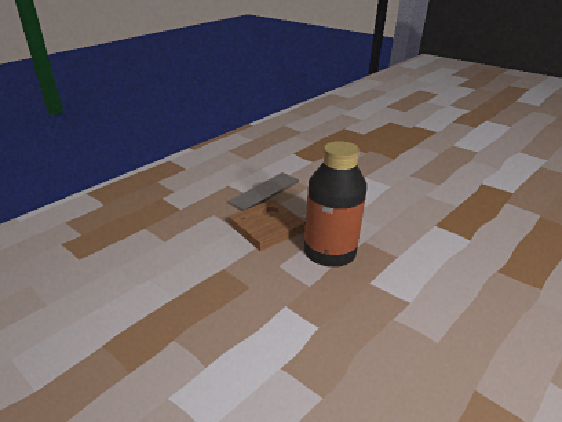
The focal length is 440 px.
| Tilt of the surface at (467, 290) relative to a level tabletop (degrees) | 0 |
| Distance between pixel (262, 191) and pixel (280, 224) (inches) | 3.4 |
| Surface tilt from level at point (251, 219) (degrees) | 0 |
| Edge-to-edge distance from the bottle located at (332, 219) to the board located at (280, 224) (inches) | 0.5 |
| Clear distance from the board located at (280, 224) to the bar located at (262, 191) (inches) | 0.4 |
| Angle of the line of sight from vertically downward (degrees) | 57 |
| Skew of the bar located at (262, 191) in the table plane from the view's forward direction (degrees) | 40 |
